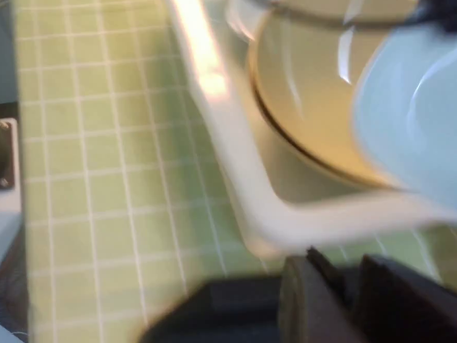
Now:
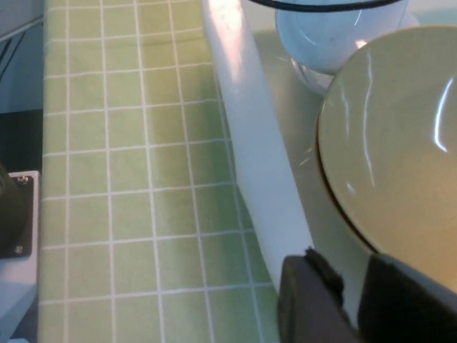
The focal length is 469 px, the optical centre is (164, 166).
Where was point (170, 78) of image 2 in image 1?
[128, 39]
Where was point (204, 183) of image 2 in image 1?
[163, 122]
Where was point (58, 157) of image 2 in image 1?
[34, 105]
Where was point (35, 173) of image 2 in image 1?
[12, 120]
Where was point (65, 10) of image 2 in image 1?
out of view
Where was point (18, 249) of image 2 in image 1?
[3, 182]
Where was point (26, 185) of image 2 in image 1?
[6, 130]
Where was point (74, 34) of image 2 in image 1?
[40, 3]
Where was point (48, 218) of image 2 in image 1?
[28, 156]
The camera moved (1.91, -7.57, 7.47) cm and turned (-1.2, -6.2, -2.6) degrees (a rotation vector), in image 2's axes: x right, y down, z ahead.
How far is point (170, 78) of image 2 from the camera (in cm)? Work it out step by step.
Same point in image 1: (128, 39)
Lens distortion: small
With the camera's turn undone = (128, 39) rotated by (1.2, 6.2, 2.6) degrees = (185, 28)
Disparity in y = 28 − 78 = -50 px
Pixels from centre = 28 − 166 = -138 px
Depth = (focal length × move down − pixels from centre × move ahead) / disparity = (469 × (-7.57) − (-138) × 7.47) / (-50) = (-3550.33 − (-1030.86)) / (-50) = -2519.47 / (-50) = 50.4 cm
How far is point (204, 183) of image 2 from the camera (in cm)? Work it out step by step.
Same point in image 1: (163, 122)
Lens distortion: small
With the camera's turn undone = (163, 122) rotated by (1.2, 6.2, 2.6) degrees = (216, 113)
Disparity in y = 113 − 183 = -70 px
Pixels from centre = 113 − 166 = -53 px
Depth = (focal length × move down − pixels from centre × move ahead) / disparity = (469 × (-7.57) − (-53) × 7.47) / (-70) = (-3550.33 − (-395.91)) / (-70) = -3154.42 / (-70) = 45.1 cm
